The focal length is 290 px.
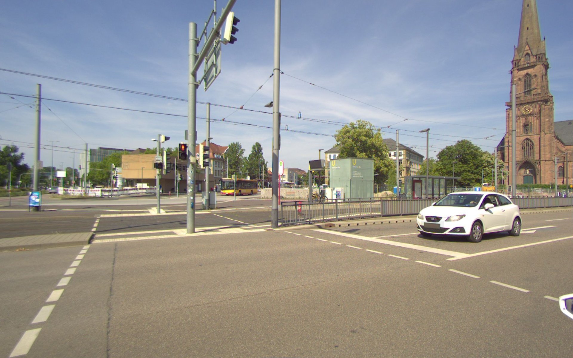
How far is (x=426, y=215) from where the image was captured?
8637 millimetres

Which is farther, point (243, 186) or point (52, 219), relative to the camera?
point (243, 186)

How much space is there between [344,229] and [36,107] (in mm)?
20518

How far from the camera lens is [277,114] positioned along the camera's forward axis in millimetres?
11556

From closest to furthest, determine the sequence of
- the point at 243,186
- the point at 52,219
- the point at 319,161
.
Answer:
1. the point at 52,219
2. the point at 319,161
3. the point at 243,186

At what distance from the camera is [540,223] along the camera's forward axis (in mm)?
12078

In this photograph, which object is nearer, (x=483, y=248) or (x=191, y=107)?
(x=483, y=248)

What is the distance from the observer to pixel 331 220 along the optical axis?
1238 centimetres

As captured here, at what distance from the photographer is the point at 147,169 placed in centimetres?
5826

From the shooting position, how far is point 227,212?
1766 centimetres

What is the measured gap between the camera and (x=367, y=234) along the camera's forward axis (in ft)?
30.3

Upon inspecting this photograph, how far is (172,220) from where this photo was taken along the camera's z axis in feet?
45.3

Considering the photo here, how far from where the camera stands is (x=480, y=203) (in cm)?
862

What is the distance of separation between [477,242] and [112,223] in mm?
13222

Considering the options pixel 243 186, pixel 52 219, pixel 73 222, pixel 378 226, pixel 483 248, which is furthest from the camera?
pixel 243 186

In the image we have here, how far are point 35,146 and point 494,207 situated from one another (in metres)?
24.2

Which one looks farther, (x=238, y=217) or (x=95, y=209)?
(x=95, y=209)

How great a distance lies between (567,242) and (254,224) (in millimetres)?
9554

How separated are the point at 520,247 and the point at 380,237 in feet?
10.6

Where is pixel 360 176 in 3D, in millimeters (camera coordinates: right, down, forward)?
(7074, -442, 28729)

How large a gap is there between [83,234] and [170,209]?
1029 cm

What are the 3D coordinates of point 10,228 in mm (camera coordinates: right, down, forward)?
(-10338, 1677, 10911)

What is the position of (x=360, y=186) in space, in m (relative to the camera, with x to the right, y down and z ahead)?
(7.07, 0.47, 28.74)
